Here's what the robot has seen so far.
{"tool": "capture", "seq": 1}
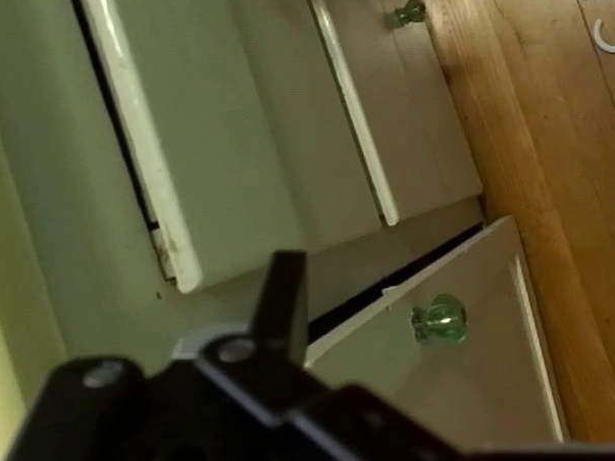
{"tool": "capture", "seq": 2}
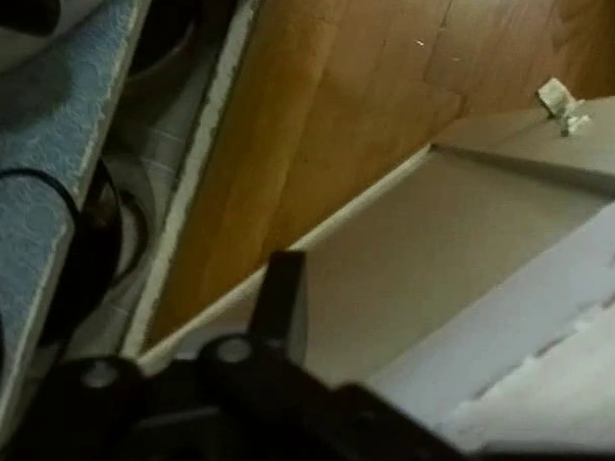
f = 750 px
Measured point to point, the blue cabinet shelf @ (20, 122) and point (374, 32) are 447 mm apart.
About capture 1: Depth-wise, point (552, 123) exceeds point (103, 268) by 721 mm.
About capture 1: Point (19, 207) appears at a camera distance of 223 mm.
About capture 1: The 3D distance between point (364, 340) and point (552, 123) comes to 732 mm.
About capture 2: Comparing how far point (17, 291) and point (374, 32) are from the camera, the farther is point (374, 32).
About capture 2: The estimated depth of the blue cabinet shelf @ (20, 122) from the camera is 581 mm.
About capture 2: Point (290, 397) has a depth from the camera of 102 mm.
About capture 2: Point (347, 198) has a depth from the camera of 908 mm.
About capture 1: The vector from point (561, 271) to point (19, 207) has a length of 903 mm.
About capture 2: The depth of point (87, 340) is 952 mm.
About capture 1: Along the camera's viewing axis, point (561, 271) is 1013 mm out.
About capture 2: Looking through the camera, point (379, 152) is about 896 mm away.
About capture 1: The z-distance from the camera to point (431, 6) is 1044 mm.
